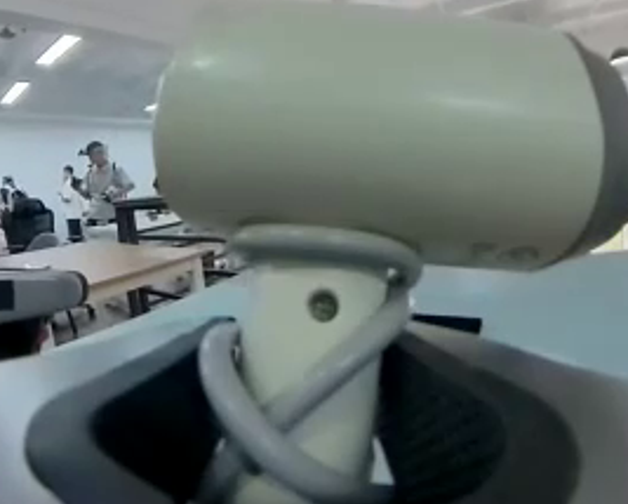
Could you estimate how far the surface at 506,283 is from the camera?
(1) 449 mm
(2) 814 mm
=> 2
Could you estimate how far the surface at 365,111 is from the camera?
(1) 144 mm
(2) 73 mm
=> 2
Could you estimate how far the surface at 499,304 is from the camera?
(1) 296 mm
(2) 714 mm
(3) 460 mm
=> 2
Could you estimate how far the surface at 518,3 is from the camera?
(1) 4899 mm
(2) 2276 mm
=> 1
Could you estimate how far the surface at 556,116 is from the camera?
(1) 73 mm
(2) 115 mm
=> 1
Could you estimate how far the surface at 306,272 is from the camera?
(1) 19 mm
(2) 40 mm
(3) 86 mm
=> 3
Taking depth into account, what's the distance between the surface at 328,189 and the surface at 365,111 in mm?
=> 19 mm
